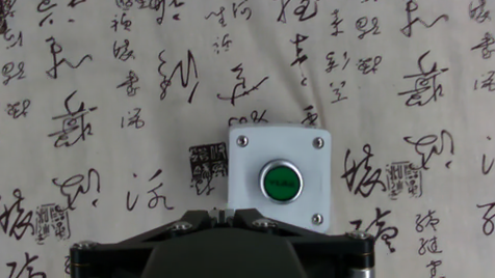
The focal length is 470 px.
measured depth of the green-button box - 0.31 m.
